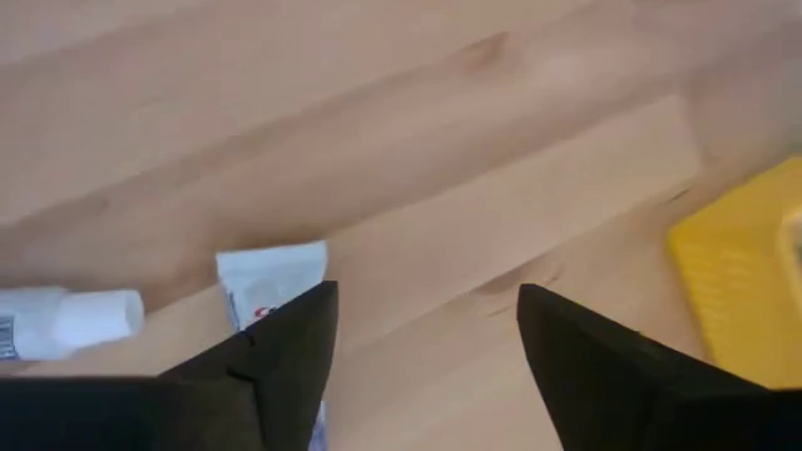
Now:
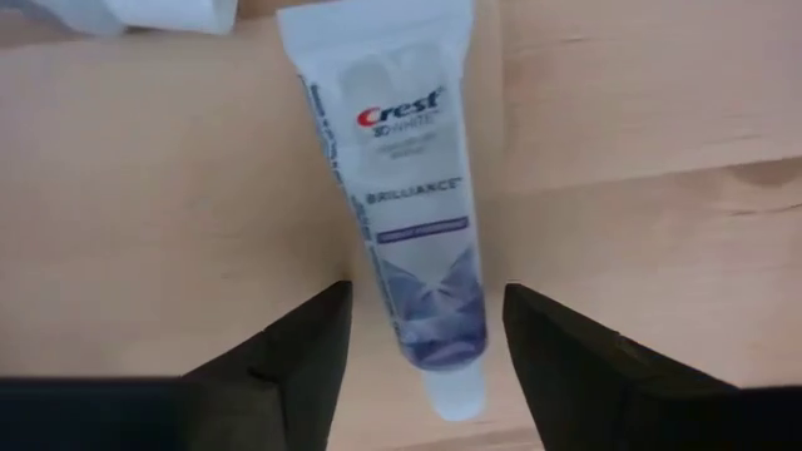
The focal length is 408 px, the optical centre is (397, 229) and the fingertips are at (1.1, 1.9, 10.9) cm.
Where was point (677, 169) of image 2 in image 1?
[447, 299]
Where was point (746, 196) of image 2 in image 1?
[494, 302]
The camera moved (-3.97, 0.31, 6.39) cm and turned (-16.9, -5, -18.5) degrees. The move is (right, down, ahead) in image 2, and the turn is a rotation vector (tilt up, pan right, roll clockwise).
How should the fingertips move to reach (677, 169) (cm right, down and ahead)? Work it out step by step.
Match in image 1: (447, 299)
Lens distortion: small
With the camera's turn undone = (447, 299) rotated by (16.9, 5, 18.5) degrees = (477, 198)
Parallax in x = 477 - 677 = -200 px
Pixels from centre = 477 - 397 = 80 px
Depth = (focal length · move right - pixels from centre · move ahead) / parallax = (408 · (-3.97) - 80 · 6.39) / (-200) = (-1619.76 - 511.2) / (-200) = -2130.96 / (-200) = 10.7 cm
Right of the camera ≈ 7.5 cm
Down from the camera ≈ -1.6 cm
Offset = (right, down, depth) - fingertips = (7.5, -1.6, 10.7) - (1.1, 1.9, 10.9) = (6.4, -3.5, -0.2) cm
Between the fingers? no
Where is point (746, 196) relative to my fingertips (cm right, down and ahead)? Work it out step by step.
Match in image 1: (494, 302)
Lens distortion: small
With the camera's turn undone = (494, 302) rotated by (16.9, 5, 18.5) degrees = (521, 216)
Parallax in x = 521 - 746 = -225 px
Pixels from centre = 521 - 397 = 124 px
Depth = (focal length · move right - pixels from centre · move ahead) / parallax = (408 · (-3.97) - 124 · 6.39) / (-225) = (-1619.76 - 792.36) / (-225) = -2412.12 / (-225) = 10.7 cm
Right of the camera ≈ 9.3 cm
Down from the camera ≈ -0.9 cm
Offset = (right, down, depth) - fingertips = (9.3, -0.9, 10.7) - (1.1, 1.9, 10.9) = (8.2, -2.8, -0.2) cm
Between the fingers? no
